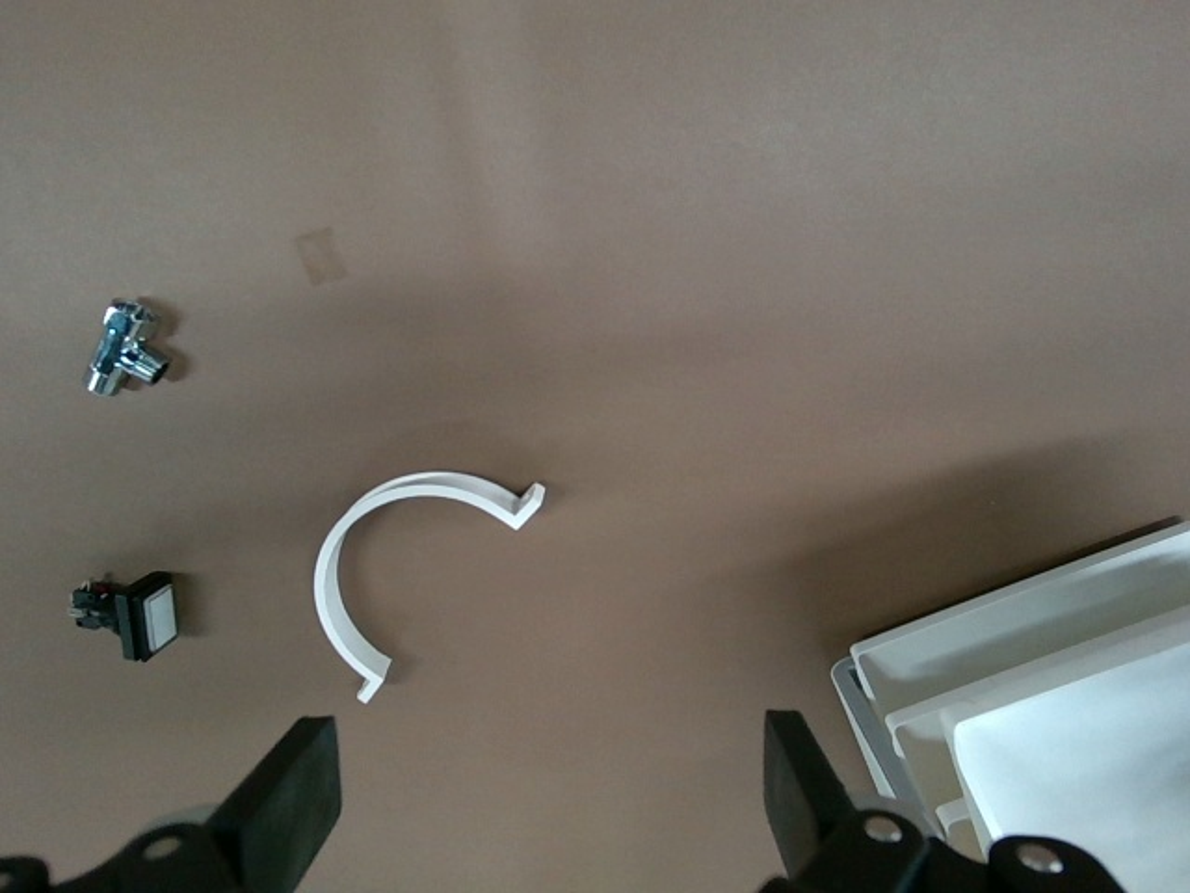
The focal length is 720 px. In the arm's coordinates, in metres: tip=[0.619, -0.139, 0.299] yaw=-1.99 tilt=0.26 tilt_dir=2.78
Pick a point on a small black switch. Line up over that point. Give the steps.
Small black switch: pixel (131, 616)
Spot straight below the gripper: (574, 389)
Gap right in the image ≈ -0.290 m
Gap up in the image ≈ -0.133 m
Image right, in the arm's axes = (cos(yaw), sin(yaw)) = (cos(-1.99), sin(-1.99)) = (-0.407, -0.913)
Image up, in the arm's axes = (-sin(yaw), cos(yaw)) = (0.913, -0.407)
Move = gap right × image right + gap up × image up = -0.290 × (-0.407, -0.913) + (-0.133) × (0.913, -0.407) = (-0.003, 0.319) m
Target = tip + move = (0.619, -0.139) + (-0.003, 0.319) = (0.616, 0.180) m
Length of the move = √((-0.003)² + 0.319²) = 0.319 m
Lined up already (within 0.02 m)? 0.319 ≥ 0.02, so no
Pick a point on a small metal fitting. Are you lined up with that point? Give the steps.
Small metal fitting: pixel (129, 352)
Spot straight below the gripper: (574, 389)
Gap right in the image ≈ -0.263 m
Gap up in the image ≈ 0.034 m
Image right, in the arm's axes = (cos(yaw), sin(yaw)) = (cos(-1.99), sin(-1.99)) = (-0.407, -0.913)
Image up, in the arm's axes = (-sin(yaw), cos(yaw)) = (0.913, -0.407)
Move = gap right × image right + gap up × image up = -0.263 × (-0.407, -0.913) + 0.034 × (0.913, -0.407) = (0.138, 0.226) m
Target = tip + move = (0.619, -0.139) + (0.138, 0.226) = (0.757, 0.087) m
Length of the move = √(0.138² + 0.226²) = 0.265 m
Lined up (within 0.02 m)? 0.265 ≥ 0.02, so no
